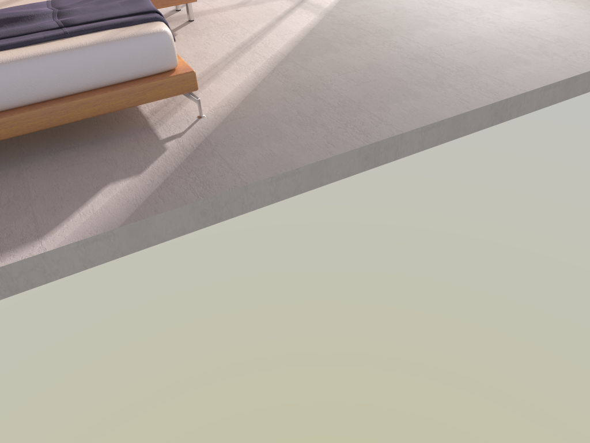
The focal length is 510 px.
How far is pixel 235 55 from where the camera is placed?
4.08 m

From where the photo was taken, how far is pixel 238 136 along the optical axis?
3.04 m

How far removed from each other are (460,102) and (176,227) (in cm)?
195

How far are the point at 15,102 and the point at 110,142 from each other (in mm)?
537

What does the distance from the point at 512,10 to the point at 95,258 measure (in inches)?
165

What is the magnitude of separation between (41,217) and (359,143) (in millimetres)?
1721

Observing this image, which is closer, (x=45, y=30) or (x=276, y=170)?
(x=276, y=170)

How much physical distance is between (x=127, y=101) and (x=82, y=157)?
0.41 metres

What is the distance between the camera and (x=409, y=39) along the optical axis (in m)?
4.18

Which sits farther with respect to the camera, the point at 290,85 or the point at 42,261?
the point at 290,85

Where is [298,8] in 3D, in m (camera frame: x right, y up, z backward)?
(0.04, 2.07, -4.97)

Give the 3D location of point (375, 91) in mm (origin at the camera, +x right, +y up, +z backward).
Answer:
(541, 875, -3441)

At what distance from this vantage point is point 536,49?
12.7 feet

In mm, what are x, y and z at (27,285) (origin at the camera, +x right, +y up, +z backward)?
(-1228, -293, -2350)

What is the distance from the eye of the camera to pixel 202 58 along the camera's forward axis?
4.07 m

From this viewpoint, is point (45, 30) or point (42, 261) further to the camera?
point (45, 30)

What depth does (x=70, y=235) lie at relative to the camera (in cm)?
238

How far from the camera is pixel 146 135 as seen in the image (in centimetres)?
311

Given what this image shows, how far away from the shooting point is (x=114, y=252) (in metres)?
2.48

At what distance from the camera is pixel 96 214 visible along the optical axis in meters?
2.51

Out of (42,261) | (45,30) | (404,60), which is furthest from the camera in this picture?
(404,60)

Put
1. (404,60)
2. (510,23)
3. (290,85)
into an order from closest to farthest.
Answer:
1. (290,85)
2. (404,60)
3. (510,23)

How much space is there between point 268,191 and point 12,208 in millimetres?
1300
